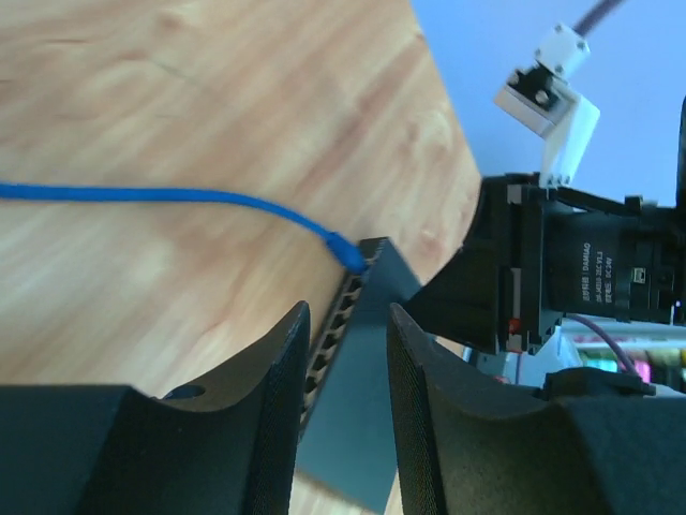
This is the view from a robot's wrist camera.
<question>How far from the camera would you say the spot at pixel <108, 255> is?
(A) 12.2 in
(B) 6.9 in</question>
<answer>(B) 6.9 in</answer>
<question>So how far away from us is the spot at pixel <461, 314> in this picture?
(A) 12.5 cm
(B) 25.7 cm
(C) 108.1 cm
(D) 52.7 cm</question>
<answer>(B) 25.7 cm</answer>
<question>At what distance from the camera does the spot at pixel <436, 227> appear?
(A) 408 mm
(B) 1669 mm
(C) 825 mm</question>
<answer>(A) 408 mm</answer>
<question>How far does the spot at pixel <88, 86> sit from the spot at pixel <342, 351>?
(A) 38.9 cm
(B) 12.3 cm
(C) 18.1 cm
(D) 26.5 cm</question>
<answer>(C) 18.1 cm</answer>
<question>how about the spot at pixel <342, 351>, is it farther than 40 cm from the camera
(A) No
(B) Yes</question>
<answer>(A) No</answer>
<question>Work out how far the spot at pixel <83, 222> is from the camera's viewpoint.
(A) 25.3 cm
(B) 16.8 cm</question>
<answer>(B) 16.8 cm</answer>
